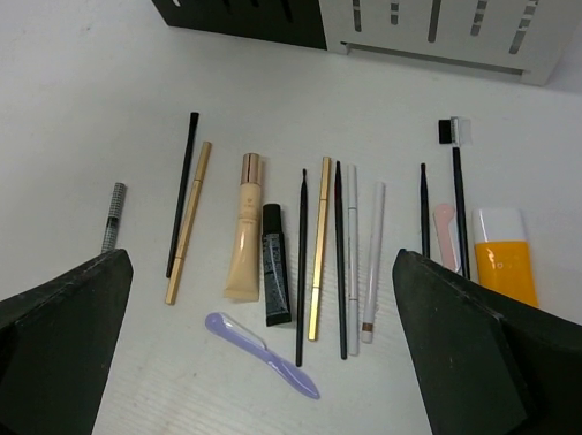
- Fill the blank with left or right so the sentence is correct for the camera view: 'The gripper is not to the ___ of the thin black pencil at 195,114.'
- Left.
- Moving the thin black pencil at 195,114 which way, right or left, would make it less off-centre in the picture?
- Right.
